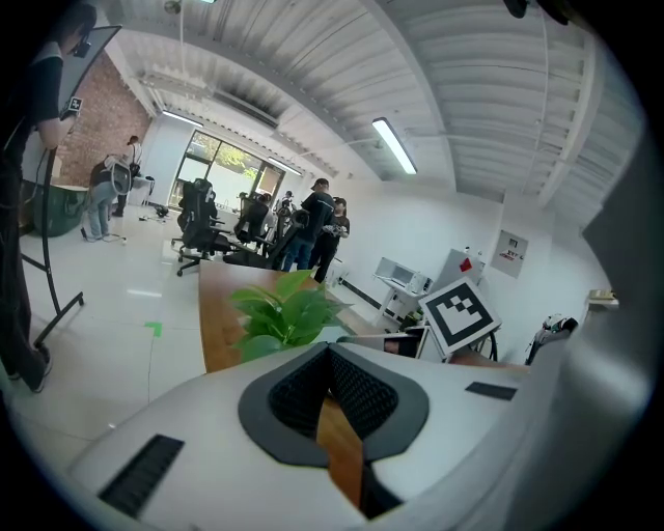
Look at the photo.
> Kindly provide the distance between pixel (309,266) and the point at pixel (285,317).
2.59 m
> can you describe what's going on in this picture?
it's a fisheye view of a bright indoor workspace with a white ribbed ceiling, a brick wall section and a shiny pale floor. several people are standing or bending around the room, with black office chairs toward the back. in the foreground there's a gripper with dark fingers near a wooden table and some green leaves.
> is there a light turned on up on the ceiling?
yes, there is
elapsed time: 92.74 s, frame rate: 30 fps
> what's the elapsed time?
92.74 s
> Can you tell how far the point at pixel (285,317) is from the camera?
0.22 m
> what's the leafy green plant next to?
it's next to the wooden table top.
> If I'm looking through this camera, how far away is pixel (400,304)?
2.78 m
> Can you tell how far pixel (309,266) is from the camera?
2.78 m
